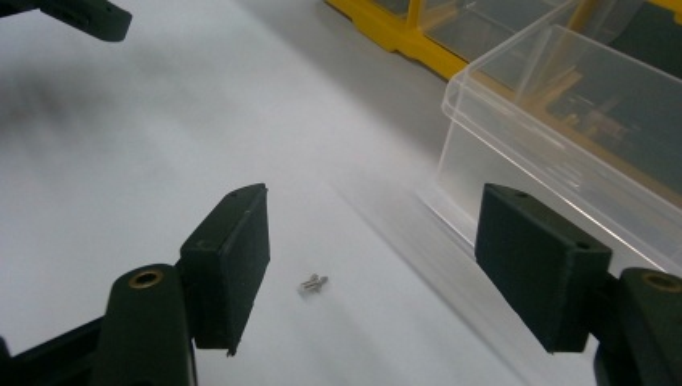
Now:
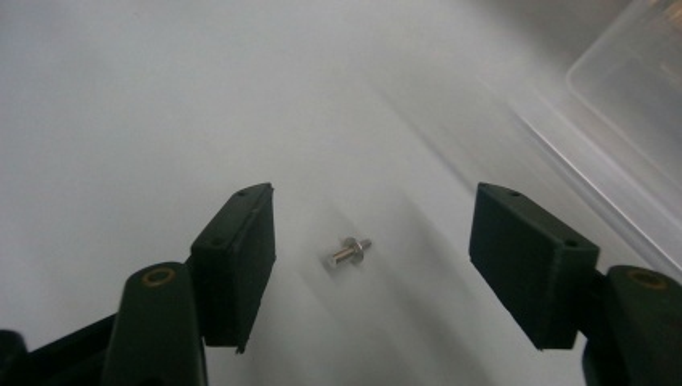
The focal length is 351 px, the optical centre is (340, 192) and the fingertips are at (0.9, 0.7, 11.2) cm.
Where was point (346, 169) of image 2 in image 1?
[312, 235]
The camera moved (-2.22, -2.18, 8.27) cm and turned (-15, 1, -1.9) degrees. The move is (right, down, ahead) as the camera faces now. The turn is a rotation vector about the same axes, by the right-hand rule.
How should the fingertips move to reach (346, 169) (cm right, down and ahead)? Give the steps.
Same point in image 1: (312, 235)
Lens distortion: small
Corrected for the turn = (312, 235) rotated by (15, -1, 1.9) degrees = (306, 142)
Shift in x = 306 − 346 = -40 px
Pixels from centre = 306 − 340 = -34 px
Depth = (focal length × move right − pixels from centre × move ahead) / shift = (351 × (-2.22) − (-34) × 8.27) / (-40) = (-779.22 − (-281.18)) / (-40) = -498.04 / (-40) = 12.5 cm
Right of the camera = (x − centre x) × depth / focal length = (346 − 340) × 12.5 / 351 = 0.2 cm
Down from the camera = (y − centre y) × depth / focal length = (169 − 192) × 12.5 / 351 = -0.8 cm
From the fingertips = (right, down, depth) − fingertips = (0.2, -0.8, 12.5) − (0.9, 0.7, 11.2) = (-0.7, -1.5, 1.3) cm
Between the fingers? no
